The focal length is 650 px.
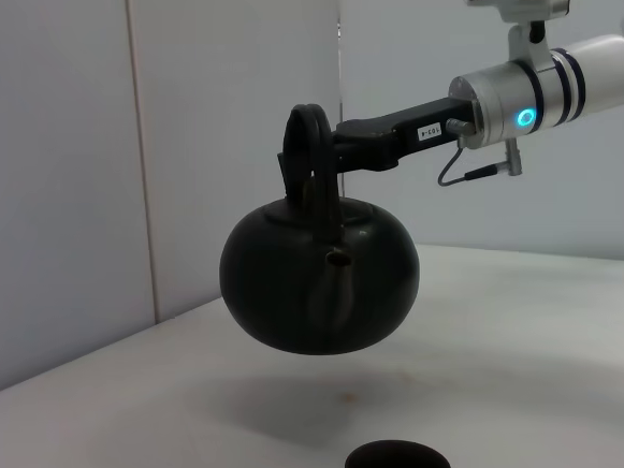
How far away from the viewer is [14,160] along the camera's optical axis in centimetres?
50.1

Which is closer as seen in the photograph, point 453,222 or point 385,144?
point 385,144

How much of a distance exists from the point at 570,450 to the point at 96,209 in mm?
412

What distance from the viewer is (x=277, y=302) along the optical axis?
368mm

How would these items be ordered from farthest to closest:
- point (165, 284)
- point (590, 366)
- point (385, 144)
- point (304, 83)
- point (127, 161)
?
point (304, 83)
point (165, 284)
point (127, 161)
point (590, 366)
point (385, 144)

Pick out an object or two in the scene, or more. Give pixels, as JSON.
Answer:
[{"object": "handle", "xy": [308, 145]}]

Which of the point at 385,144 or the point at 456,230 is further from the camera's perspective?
the point at 456,230

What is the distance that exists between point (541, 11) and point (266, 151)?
427mm

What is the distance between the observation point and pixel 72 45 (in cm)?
53.7

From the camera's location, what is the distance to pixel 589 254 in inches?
32.92

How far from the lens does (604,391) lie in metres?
0.457

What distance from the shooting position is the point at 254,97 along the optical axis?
75.7 centimetres

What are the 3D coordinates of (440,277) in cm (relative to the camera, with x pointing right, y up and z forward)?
(15.1, -5.1, 76.7)

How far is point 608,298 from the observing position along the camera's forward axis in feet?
2.162

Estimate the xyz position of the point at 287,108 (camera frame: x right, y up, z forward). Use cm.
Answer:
(-3.1, 15.7, 82.0)

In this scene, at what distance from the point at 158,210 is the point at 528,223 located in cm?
49.1

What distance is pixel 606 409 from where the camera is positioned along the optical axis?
1.412 ft

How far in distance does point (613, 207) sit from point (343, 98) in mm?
386
